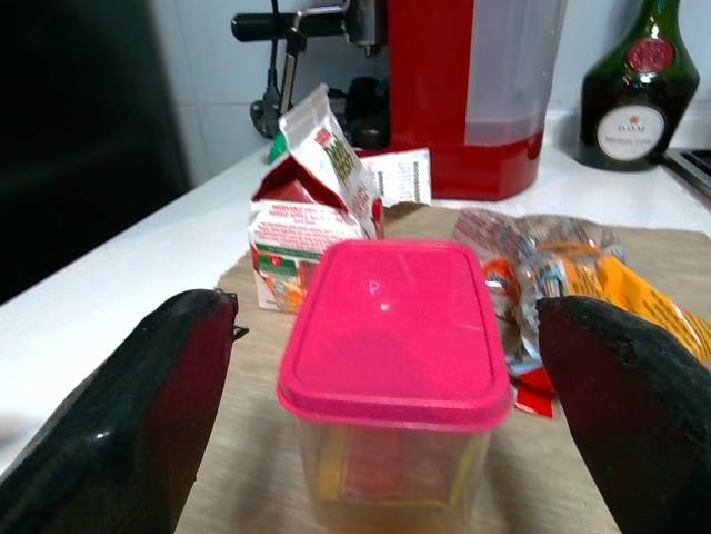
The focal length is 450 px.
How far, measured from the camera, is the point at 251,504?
0.515 ft

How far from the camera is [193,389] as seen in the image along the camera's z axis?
7.4 centimetres

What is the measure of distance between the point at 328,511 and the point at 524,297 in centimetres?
11.5

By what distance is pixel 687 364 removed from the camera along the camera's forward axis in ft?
0.216

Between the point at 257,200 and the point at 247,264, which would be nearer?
the point at 257,200

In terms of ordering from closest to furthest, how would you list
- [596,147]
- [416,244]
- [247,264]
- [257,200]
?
1. [416,244]
2. [257,200]
3. [247,264]
4. [596,147]

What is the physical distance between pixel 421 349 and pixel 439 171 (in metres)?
0.299

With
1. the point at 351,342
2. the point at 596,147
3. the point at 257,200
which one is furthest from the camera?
the point at 596,147

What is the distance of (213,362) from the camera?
0.086 metres

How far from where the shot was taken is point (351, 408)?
4.49 inches

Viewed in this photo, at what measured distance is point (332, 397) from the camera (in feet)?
0.376

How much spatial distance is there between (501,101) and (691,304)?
0.210 metres

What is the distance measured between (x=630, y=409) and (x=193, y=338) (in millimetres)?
71

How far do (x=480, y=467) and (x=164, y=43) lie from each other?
69.2cm

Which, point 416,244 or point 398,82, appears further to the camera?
point 398,82

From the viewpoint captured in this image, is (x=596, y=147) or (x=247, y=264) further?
(x=596, y=147)

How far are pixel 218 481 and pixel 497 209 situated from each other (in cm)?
31.6

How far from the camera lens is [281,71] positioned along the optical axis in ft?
1.958

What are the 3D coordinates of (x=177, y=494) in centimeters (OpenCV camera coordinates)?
(-2.7, 3.5, 6.9)

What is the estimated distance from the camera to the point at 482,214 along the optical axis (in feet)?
0.800

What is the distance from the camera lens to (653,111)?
426mm

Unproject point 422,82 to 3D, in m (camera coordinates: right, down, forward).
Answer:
(0.057, -0.154, 0.372)

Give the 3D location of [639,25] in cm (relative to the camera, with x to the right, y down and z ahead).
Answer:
(27.3, -23.3, 42.6)
